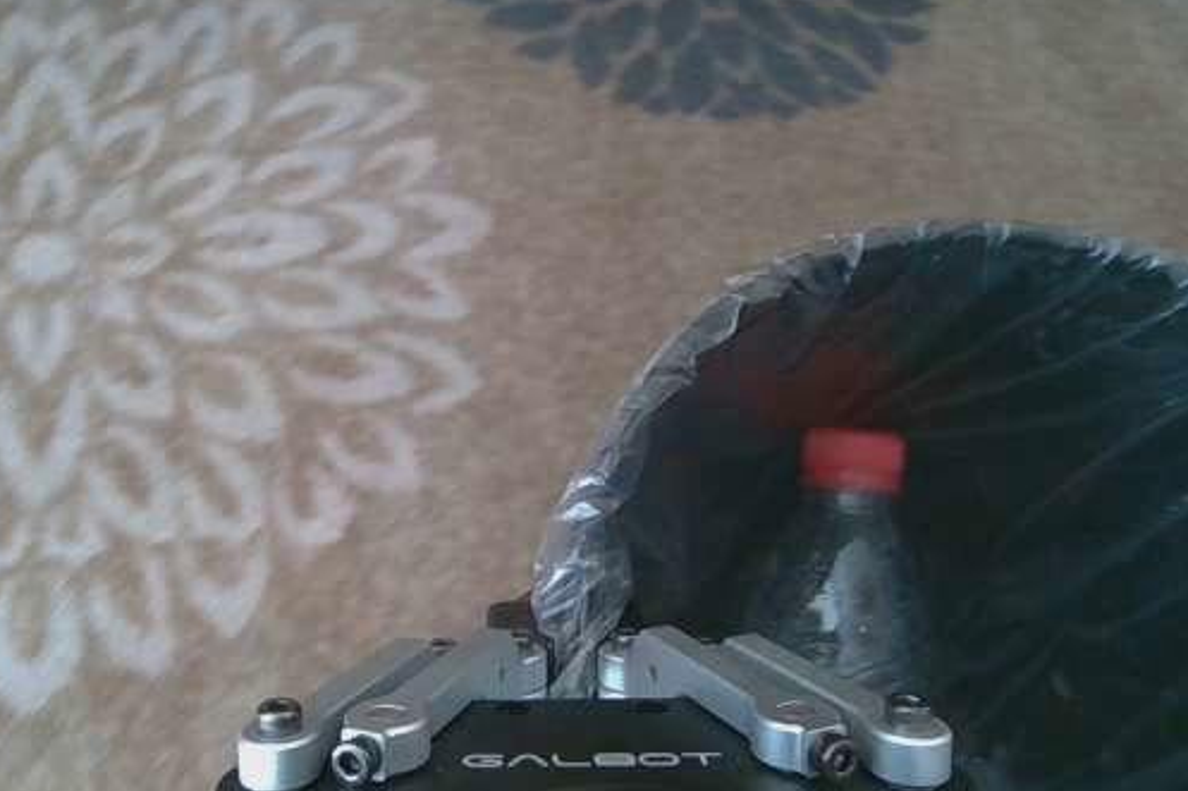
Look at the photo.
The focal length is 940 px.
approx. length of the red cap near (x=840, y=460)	1.0 inches
